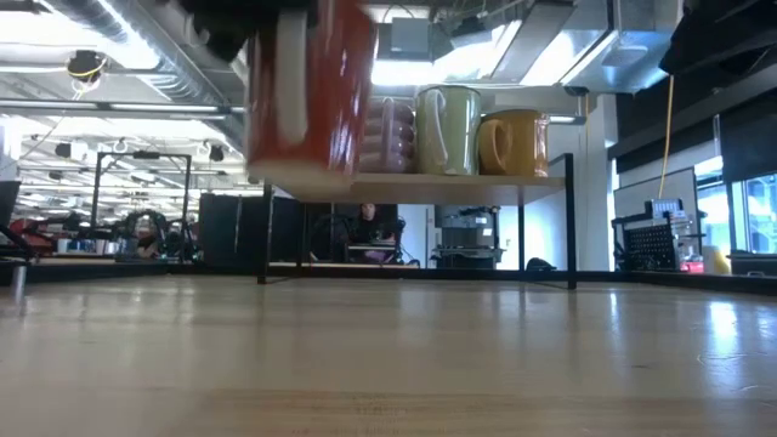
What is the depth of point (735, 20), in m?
0.230
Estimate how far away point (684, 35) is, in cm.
23.1
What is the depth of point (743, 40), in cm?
22.4
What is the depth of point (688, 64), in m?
0.228
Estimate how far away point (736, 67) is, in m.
0.285
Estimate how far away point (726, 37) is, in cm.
22.6
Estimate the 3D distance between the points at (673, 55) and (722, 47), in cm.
2.5
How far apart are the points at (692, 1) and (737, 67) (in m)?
0.069
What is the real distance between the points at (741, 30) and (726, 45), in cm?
1.4
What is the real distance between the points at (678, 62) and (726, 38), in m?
0.031
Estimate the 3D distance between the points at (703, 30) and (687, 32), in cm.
0.8
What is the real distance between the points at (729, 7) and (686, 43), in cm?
4.1
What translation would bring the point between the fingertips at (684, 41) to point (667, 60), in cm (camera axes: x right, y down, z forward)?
0.2, 0.3, 1.6
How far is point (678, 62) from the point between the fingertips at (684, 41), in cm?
1.7
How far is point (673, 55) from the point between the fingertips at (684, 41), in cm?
1.7
